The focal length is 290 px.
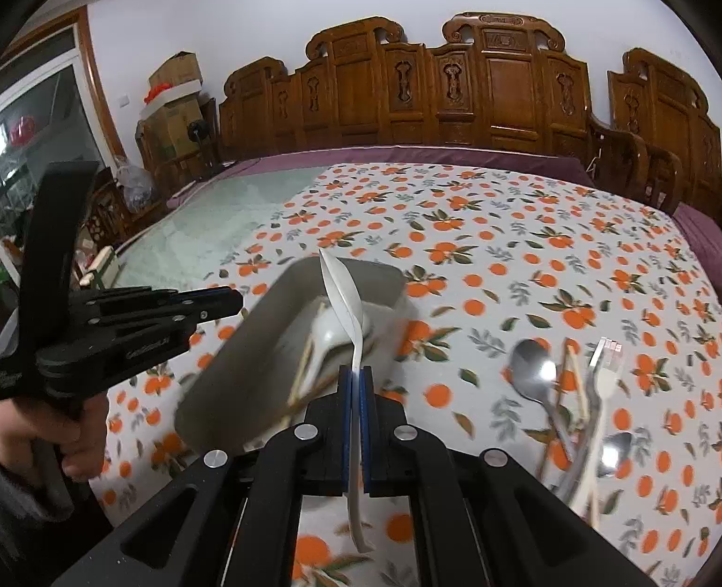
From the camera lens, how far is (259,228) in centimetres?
49.0

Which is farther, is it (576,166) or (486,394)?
(576,166)

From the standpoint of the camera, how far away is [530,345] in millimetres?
209

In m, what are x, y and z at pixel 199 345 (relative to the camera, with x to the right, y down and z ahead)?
(-0.190, 0.059, 0.299)

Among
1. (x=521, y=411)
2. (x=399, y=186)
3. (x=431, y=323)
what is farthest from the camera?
(x=399, y=186)

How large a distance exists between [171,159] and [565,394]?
6.853 ft

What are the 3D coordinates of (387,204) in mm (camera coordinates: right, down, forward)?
(44, -149, 466)

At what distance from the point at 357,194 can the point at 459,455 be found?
0.51m

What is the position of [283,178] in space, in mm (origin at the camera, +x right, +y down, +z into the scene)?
(-201, -305, 702)

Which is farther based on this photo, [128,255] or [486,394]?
[128,255]

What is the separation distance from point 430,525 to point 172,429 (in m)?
0.28

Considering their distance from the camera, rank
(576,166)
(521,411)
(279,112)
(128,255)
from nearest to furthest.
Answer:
(521,411)
(128,255)
(576,166)
(279,112)

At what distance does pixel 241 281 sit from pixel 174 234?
1.361ft

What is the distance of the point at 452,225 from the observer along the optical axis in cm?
38.5

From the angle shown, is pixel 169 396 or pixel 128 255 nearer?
pixel 169 396

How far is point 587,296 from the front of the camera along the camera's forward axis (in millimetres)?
248

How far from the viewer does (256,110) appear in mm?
1416

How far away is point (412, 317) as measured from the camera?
0.28 metres

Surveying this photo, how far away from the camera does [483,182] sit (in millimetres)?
484

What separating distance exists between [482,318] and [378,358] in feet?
0.40

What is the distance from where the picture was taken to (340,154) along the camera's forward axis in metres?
1.17

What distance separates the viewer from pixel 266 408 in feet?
0.73

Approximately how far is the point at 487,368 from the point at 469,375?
17 millimetres
